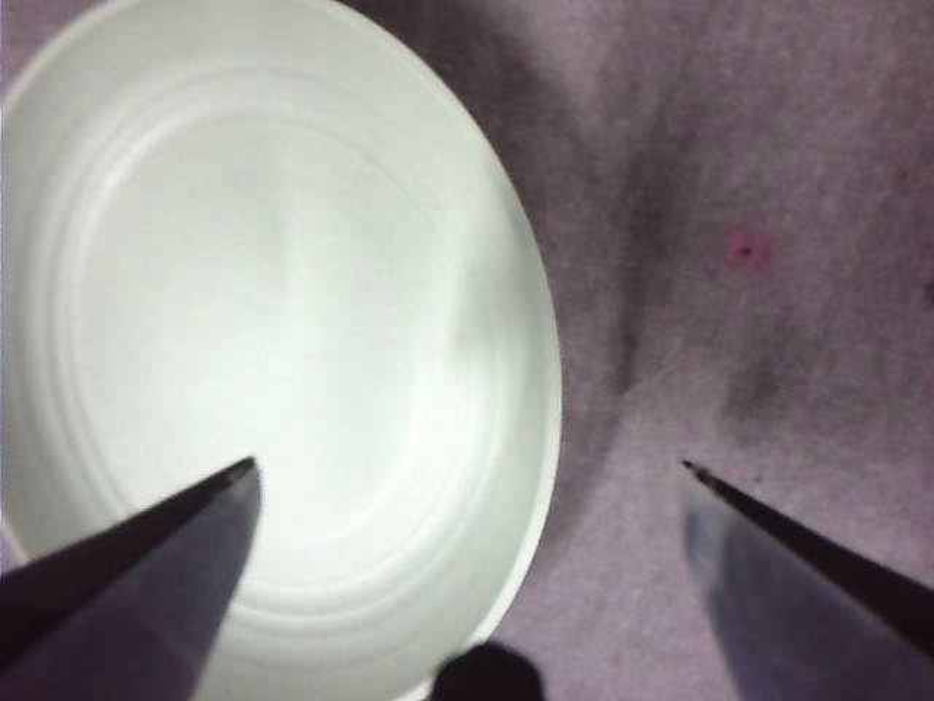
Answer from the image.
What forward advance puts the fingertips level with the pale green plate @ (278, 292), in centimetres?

7.2 cm

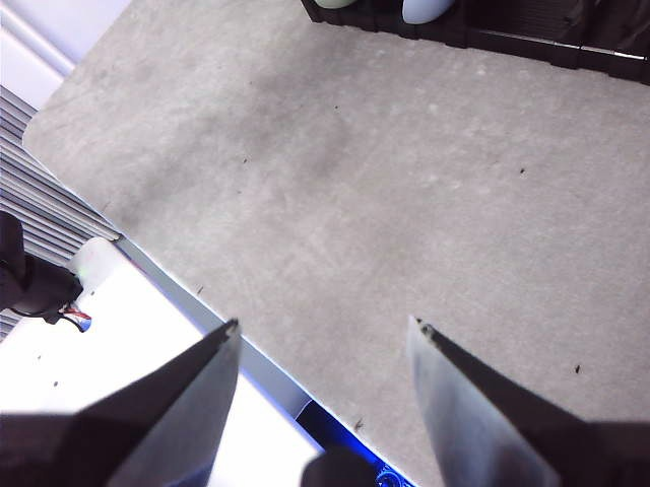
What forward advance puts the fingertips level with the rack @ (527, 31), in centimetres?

35.1 cm

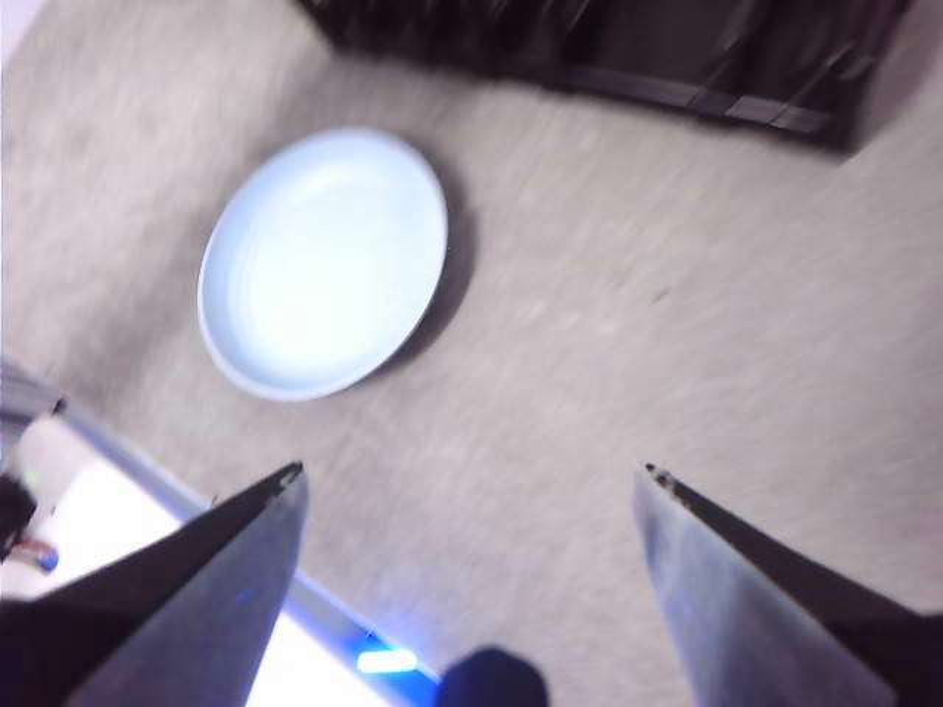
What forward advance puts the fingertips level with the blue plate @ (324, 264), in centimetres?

36.1 cm

